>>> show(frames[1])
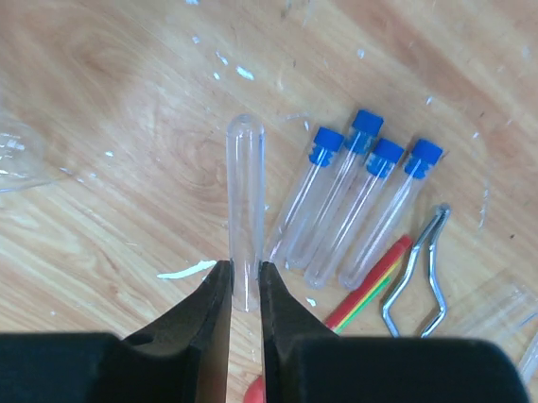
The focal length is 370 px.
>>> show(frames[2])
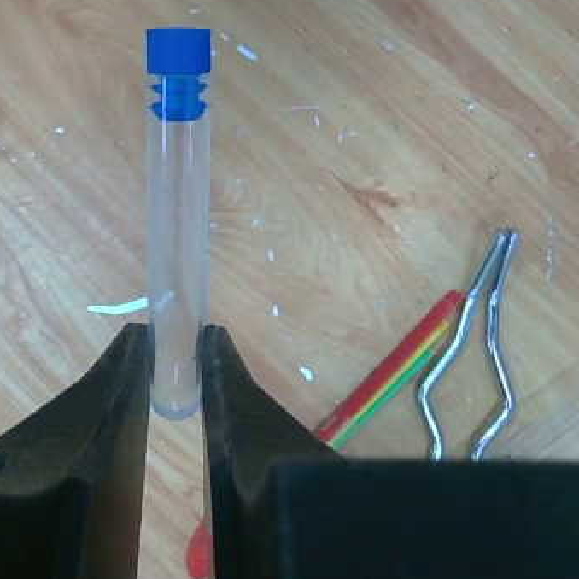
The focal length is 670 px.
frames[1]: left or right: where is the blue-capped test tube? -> right
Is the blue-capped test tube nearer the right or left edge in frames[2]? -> left
